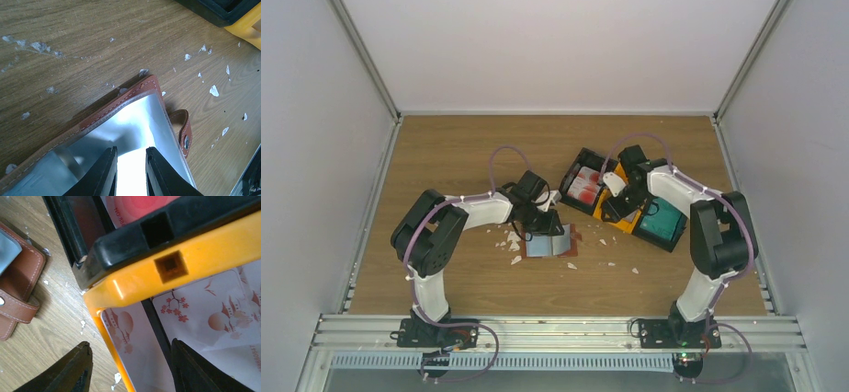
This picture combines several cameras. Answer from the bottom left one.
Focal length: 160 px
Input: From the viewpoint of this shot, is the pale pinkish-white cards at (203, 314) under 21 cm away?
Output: Yes
